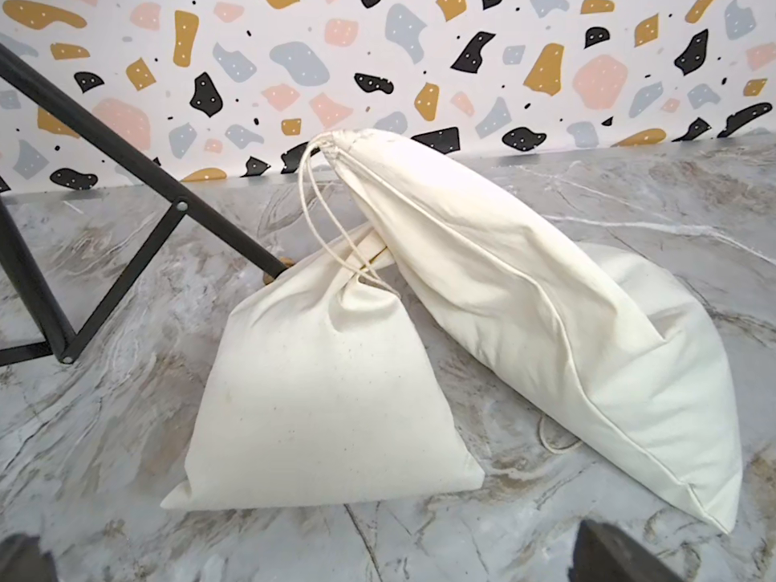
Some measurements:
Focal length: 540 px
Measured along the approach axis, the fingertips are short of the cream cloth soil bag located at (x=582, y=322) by 17 cm.
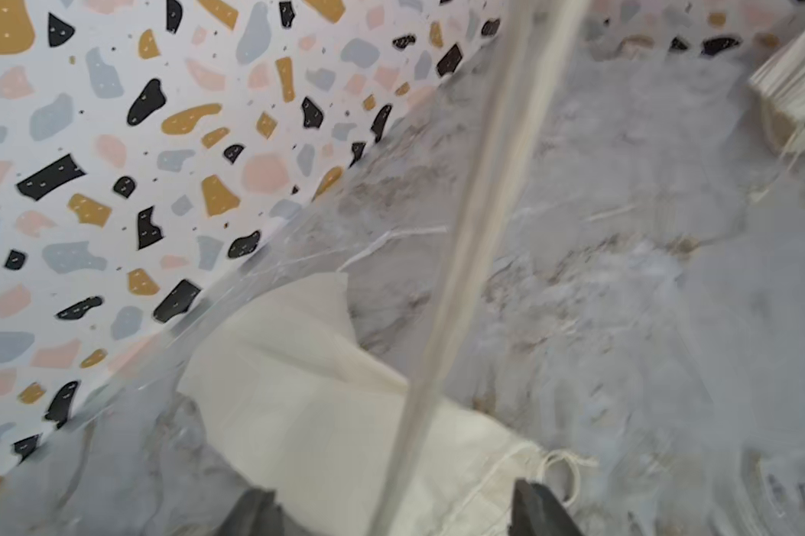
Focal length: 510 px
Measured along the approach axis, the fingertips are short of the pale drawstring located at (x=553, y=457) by 21 cm.
